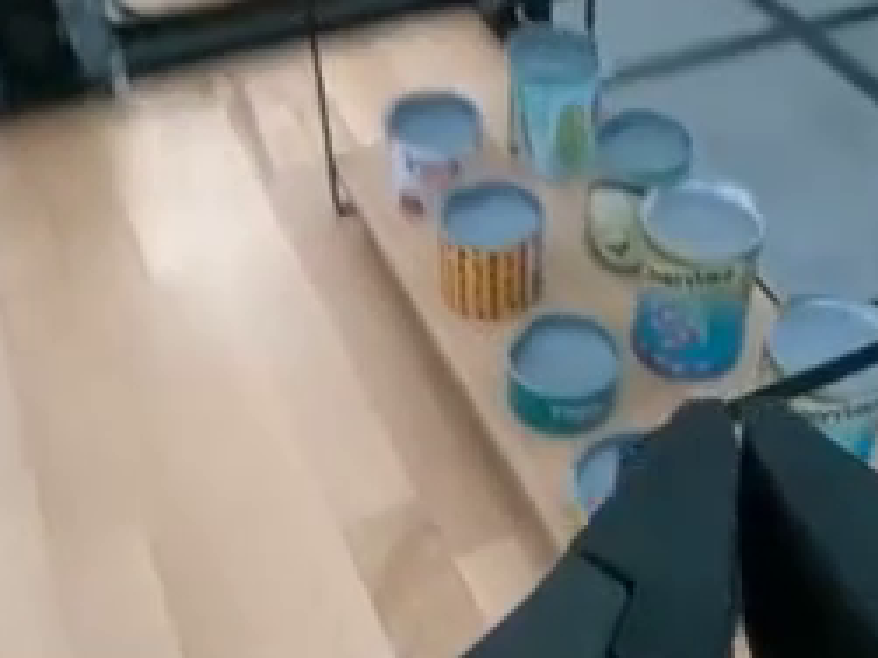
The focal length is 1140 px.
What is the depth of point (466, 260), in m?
0.656
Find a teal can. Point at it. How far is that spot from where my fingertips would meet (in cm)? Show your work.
Where the fingertips would meet: pixel (722, 445), depth ≈ 10.9 cm
Teal can: pixel (550, 50), depth ≈ 76.2 cm
Ahead = object depth - fingertip depth = 76.2 - 10.9 = 65.3 cm
Right of the fingertips ≈ -5.2 cm
Down from the fingertips ≈ -15.3 cm
Distance = √(ahead² + right² + down²) = √(65.3² + (-5.2)² + (-15.3)²) = 67.3 cm
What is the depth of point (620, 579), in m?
0.067
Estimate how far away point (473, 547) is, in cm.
61.3
